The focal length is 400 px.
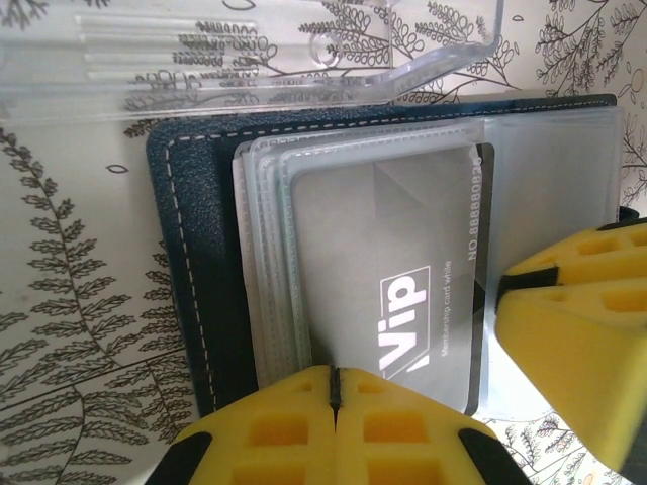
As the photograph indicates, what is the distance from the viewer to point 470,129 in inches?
3.81

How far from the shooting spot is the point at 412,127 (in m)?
0.09

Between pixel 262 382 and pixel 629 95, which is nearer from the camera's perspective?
pixel 262 382

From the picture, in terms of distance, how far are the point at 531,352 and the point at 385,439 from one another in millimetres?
51

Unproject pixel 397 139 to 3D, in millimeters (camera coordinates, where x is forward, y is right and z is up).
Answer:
(86, 15, 23)

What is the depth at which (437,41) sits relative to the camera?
102 mm

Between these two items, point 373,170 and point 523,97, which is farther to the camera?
point 523,97

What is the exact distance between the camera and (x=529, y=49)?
120 mm

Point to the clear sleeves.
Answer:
(265, 253)

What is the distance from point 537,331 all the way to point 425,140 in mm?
55

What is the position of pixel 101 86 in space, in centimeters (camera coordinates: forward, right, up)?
(6.8, -3.9, 2.7)

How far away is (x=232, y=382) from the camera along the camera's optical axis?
87mm

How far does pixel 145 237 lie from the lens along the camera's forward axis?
0.08 m

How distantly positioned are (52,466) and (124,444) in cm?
1.3

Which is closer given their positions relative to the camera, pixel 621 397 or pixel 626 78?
pixel 621 397

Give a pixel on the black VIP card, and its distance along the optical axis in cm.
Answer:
(404, 253), 9.4 cm

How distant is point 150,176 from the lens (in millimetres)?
75

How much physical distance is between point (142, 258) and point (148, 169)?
0.057 feet

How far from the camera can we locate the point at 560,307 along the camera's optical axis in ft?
0.30
